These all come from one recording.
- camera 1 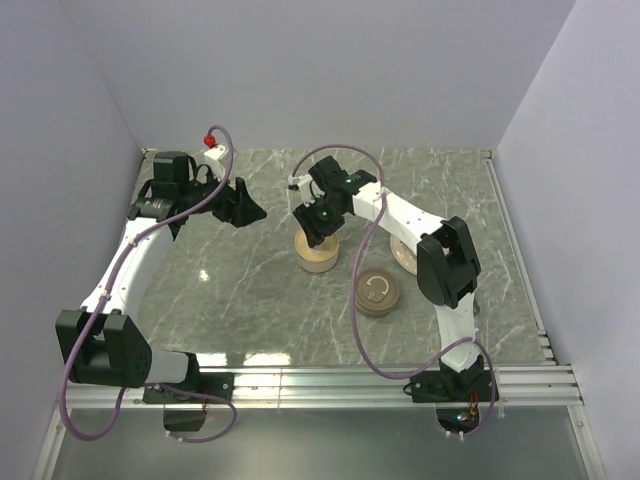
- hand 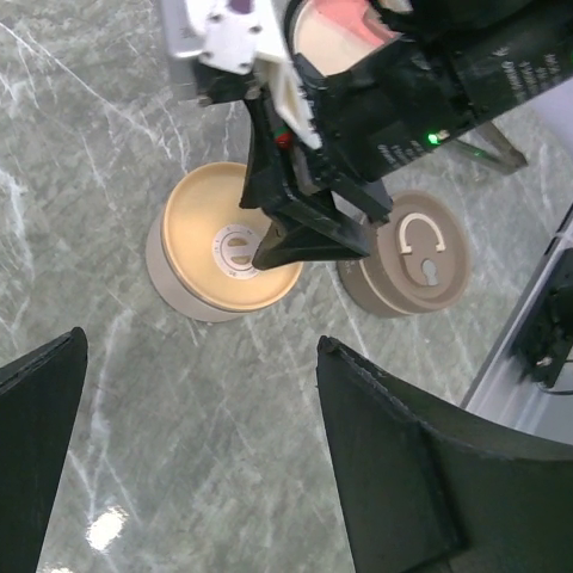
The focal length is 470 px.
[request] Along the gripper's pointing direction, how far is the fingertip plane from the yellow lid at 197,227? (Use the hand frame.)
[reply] 6.6 inches
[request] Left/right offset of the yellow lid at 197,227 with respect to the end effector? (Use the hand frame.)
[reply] Left: 0.5 inches
